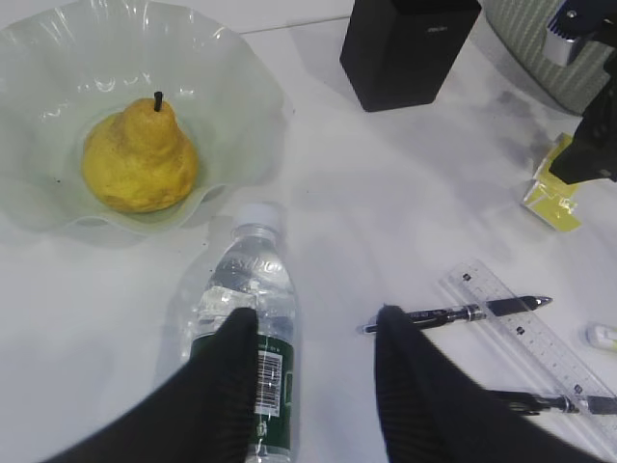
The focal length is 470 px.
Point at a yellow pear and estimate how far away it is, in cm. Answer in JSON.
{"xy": [140, 164], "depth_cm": 29.7}
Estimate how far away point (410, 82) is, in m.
0.416
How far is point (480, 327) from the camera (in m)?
0.340
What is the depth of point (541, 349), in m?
0.326
